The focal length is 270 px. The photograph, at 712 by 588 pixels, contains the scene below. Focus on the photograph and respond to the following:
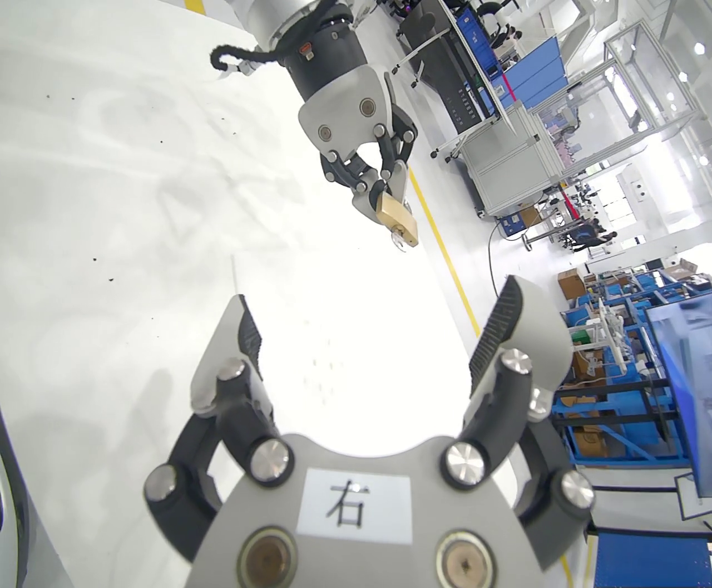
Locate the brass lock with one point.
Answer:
[395, 219]

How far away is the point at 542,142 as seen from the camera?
8.421 feet

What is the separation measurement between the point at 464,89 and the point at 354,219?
2.934 m

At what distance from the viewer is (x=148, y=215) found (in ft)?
0.821

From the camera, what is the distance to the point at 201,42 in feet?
1.136

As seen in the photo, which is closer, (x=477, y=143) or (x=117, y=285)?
(x=117, y=285)

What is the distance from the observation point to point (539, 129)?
100.59 inches

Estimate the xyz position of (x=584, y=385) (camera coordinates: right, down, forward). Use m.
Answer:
(2.110, 0.981, 2.354)

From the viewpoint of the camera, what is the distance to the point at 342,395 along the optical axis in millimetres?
323

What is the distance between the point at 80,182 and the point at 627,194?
757.3cm

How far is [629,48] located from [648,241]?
4680 mm

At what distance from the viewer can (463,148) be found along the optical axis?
3066 millimetres

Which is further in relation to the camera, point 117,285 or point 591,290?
point 591,290

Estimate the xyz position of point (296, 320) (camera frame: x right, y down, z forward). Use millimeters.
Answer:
(-75, 48, 318)

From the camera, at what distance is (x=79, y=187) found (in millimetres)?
218

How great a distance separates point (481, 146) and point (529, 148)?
504 mm

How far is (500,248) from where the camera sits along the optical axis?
3232 millimetres

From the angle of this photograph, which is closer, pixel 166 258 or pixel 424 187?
pixel 166 258
